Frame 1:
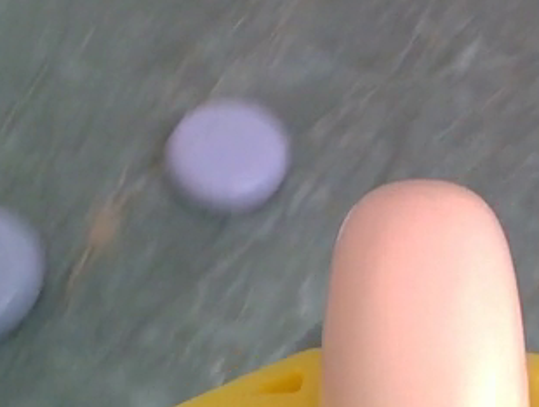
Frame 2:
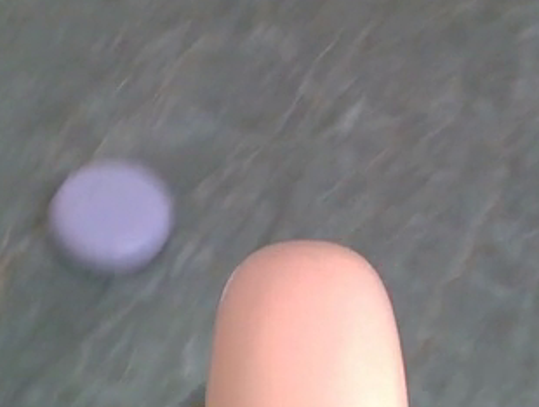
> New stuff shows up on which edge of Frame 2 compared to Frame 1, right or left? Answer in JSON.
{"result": "right"}
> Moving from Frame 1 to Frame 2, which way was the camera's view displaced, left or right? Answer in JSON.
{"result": "right"}
